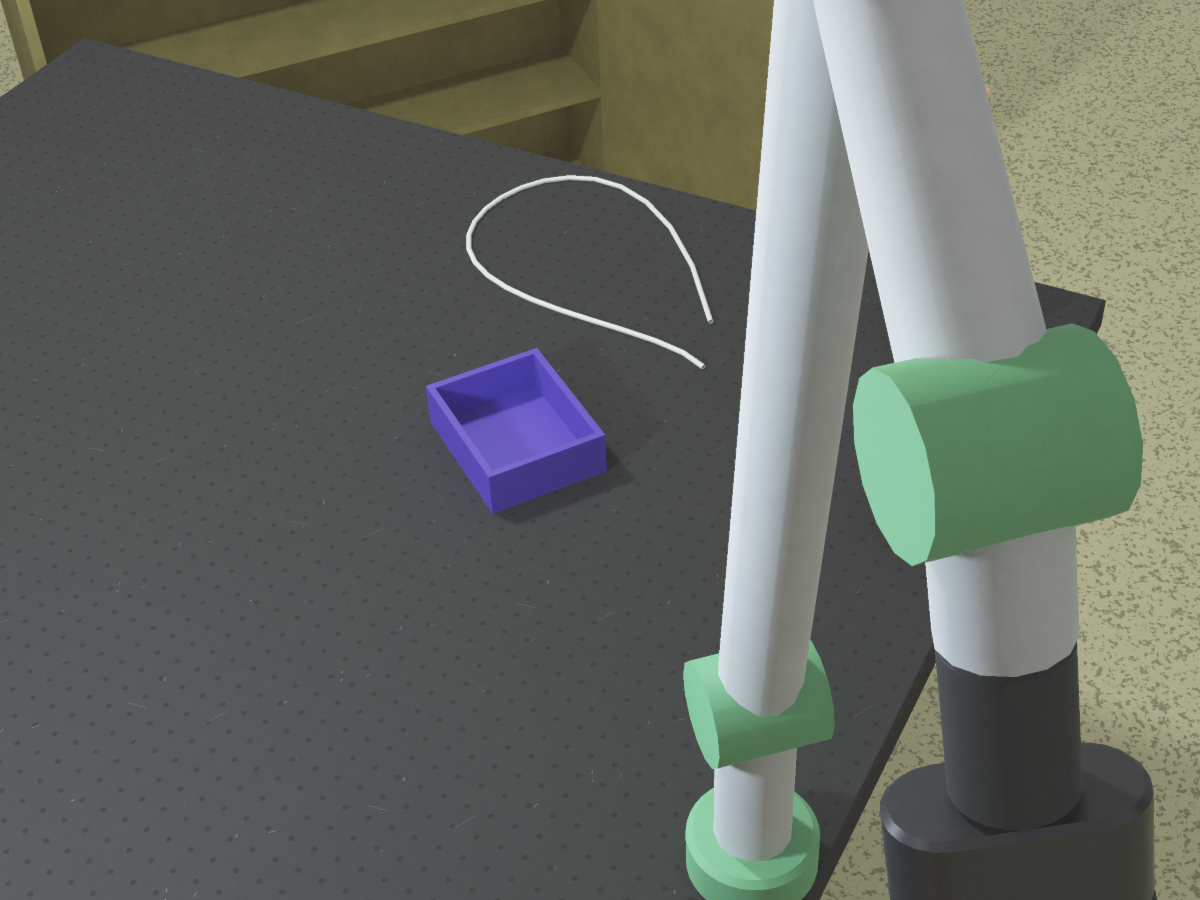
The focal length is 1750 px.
Say whether the point at (x=951, y=538) sits closer to the lens than the tray located at (x=516, y=429) does. Write 1 for yes and 0 for no.
Answer:
1
how far away is the tray located at (x=516, y=429) from the point at (x=1067, y=893)
Answer:
0.806 meters.
Need to know how much deeper the point at (x=827, y=430) is than the point at (x=1067, y=893).
Answer:
0.172 meters.
Depth to the point at (x=868, y=691), please.
Answer:
1.144 meters.
Compute the norm of the vector from the point at (x=868, y=691) to the point at (x=616, y=607).
Answer:
0.182 meters.
For the point at (x=835, y=881) and the point at (x=161, y=48), whose distance to the camera is larger?
Answer:
The point at (x=161, y=48).
